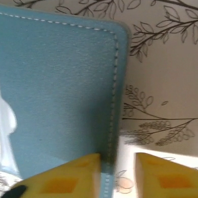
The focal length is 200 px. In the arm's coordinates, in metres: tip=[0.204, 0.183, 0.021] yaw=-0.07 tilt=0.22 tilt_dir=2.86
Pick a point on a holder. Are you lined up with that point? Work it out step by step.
Holder: pixel (52, 91)
Where the gripper would land: (119, 154)
Error right in the picture ≈ -0.030 m
Error up in the picture ≈ 0.032 m
Picture right, in the arm's axes = (cos(yaw), sin(yaw)) = (cos(-0.07), sin(-0.07)) = (0.998, -0.070)
Picture up, in the arm's axes = (-sin(yaw), cos(yaw)) = (0.070, 0.998)
Move = error right × picture right + error up × picture up = -0.030 × (0.998, -0.070) + 0.032 × (0.070, 0.998) = (-0.028, 0.034) m
New position = tip + move = (0.204, 0.183) + (-0.028, 0.034) = (0.176, 0.217) m
Distance to move = √((-0.028)² + 0.034²) = 0.044 m
Lined up (within 0.02 m)? 0.044 ≥ 0.02, so no
